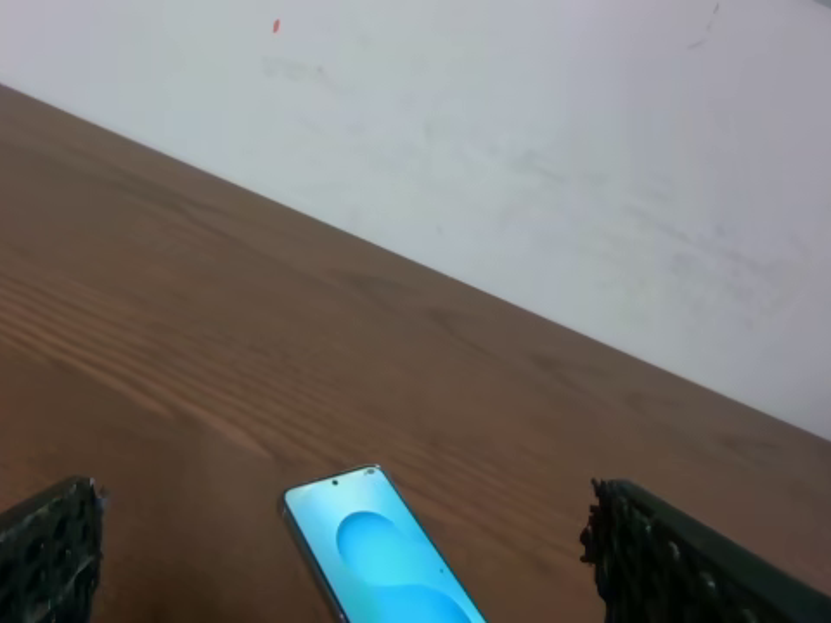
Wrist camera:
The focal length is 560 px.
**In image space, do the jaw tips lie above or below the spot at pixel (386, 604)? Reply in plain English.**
In the image, the jaw tips are above the spot at pixel (386, 604).

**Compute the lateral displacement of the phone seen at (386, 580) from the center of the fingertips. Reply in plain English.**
The lateral offset of the phone seen at (386, 580) from the gripper fingertips is 0.021 m right.

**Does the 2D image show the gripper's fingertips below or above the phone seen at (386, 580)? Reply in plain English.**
In the 2D image, the gripper's fingertips are above the phone seen at (386, 580).

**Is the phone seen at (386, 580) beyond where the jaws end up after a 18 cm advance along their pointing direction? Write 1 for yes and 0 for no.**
0

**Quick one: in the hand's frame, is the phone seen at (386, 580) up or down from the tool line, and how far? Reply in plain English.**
The TCP, moving up or down in the end effector's frame to center on the phone seen at (386, 580), needs to go 0.164 m down.

